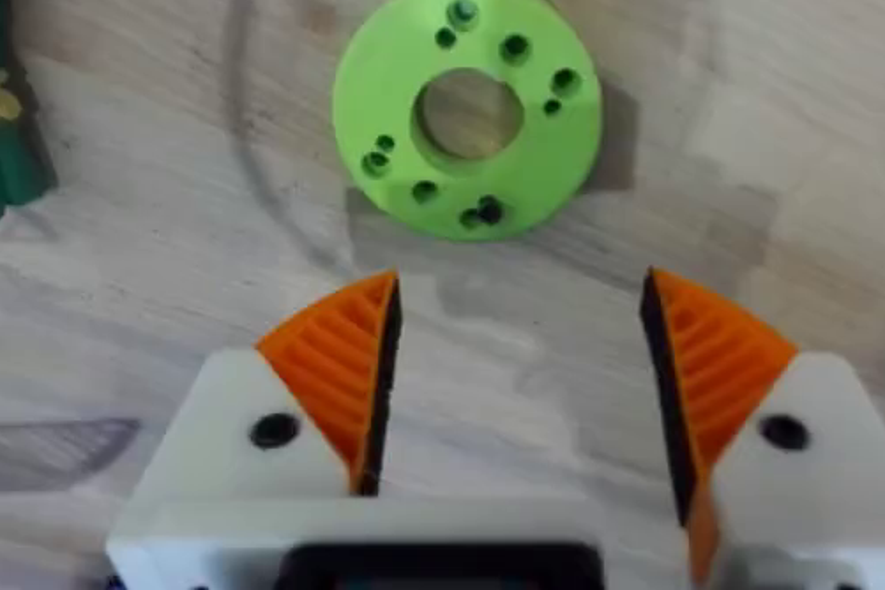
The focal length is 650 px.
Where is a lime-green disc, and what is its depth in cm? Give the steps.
Pixel: (384, 96)
Edges: (372, 14), (563, 205)
Size in pixels = √((563 - 372)² + (205 - 14)²) = 270 px
True size ≈ 8.7 cm
Depth = focal length × true size / size in pixels = 650 × 8.7 / 270 = 20.9 cm
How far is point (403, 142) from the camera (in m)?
0.212
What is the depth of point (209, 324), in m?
0.270
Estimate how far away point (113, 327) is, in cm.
26.9
